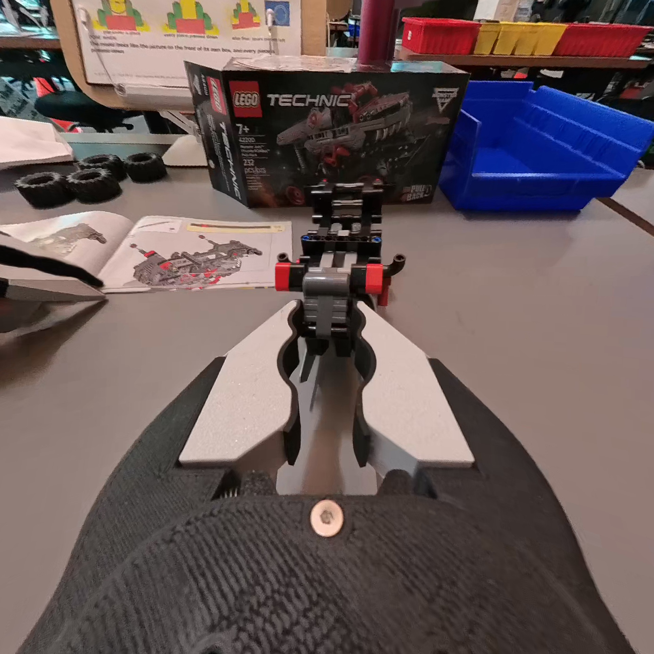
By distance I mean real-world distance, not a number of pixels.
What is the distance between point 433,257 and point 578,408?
19.0 centimetres

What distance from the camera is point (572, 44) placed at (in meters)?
1.33

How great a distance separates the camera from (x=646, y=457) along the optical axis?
0.17 meters

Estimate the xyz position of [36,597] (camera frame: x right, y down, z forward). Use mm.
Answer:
(-136, 127, 129)

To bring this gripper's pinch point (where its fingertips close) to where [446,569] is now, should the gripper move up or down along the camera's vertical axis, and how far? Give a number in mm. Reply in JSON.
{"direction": "down", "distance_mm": 53}

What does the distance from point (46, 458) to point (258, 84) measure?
364 mm

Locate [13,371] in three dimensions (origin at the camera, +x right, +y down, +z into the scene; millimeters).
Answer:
(-235, 34, 206)

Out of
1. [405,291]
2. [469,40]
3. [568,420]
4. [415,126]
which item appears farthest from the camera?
[469,40]

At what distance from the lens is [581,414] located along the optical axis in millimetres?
193

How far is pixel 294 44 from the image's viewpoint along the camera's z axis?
0.36 meters

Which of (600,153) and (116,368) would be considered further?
(600,153)

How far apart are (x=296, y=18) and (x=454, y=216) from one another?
1.062 feet

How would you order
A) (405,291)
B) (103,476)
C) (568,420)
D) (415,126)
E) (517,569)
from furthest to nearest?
1. (415,126)
2. (405,291)
3. (568,420)
4. (103,476)
5. (517,569)

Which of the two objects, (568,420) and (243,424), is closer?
(243,424)

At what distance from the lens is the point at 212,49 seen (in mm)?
358

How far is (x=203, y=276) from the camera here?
281mm

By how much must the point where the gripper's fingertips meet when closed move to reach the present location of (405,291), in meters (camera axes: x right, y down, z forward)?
(0.078, -0.022, 0.122)

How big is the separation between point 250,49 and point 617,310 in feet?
1.71

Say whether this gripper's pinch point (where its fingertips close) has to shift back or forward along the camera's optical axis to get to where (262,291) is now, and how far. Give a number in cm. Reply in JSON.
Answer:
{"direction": "forward", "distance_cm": 11.8}

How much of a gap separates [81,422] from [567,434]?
12.77 inches

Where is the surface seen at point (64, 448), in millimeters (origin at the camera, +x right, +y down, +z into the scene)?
(-164, 76, 172)

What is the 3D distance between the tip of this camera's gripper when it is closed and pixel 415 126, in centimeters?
29.9

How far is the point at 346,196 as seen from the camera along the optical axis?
0.669ft

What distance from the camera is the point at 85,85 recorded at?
0.37 m

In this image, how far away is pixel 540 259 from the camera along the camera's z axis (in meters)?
0.32

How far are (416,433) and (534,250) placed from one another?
14.21 inches

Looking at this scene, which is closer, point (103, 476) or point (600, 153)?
point (103, 476)
